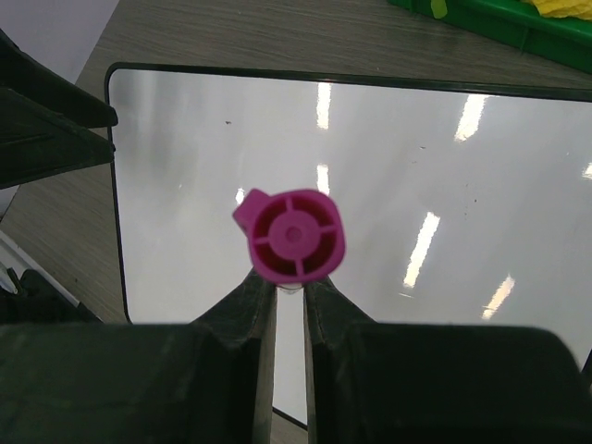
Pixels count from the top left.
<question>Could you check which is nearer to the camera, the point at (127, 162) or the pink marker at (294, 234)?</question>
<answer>That's the pink marker at (294, 234).</answer>
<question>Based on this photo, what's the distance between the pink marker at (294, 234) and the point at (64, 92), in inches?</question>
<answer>approx 12.0 inches</answer>
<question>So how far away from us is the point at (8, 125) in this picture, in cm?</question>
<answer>Around 20.3 centimeters.</answer>
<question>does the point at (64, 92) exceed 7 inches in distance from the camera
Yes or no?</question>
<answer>Yes</answer>
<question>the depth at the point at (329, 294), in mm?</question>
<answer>101 millimeters, roughly.</answer>
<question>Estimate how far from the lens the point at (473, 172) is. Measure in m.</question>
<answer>It's roughly 0.202 meters from the lens.</answer>
